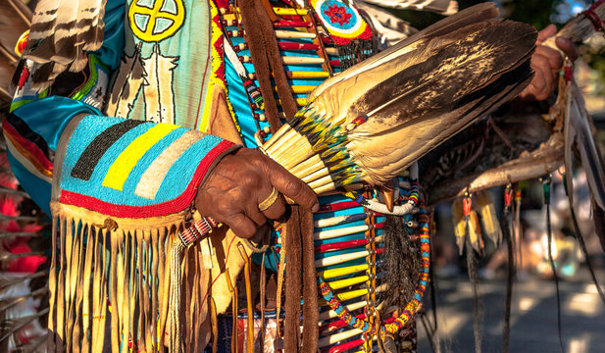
(1) How long is the yellow beaded stripe seen at x=134, y=155, as best you can tell? No need to be exact.
Solution: 0.08 m.
(2) what length is the black beaded stripe seen at x=101, y=148
No need to be exact.
Solution: 0.08 m.
(3) Estimate depth: the black beaded stripe seen at x=101, y=148. No need to be exact.
Solution: 0.78 m.
(4) The black beaded stripe seen at x=101, y=148 from the yellow beaded stripe seen at x=134, y=155, distance? No need to be exact.
Solution: 0.03 m.
(5) The yellow beaded stripe seen at x=134, y=155 — depth? No need to be exact.
Solution: 0.78 m.
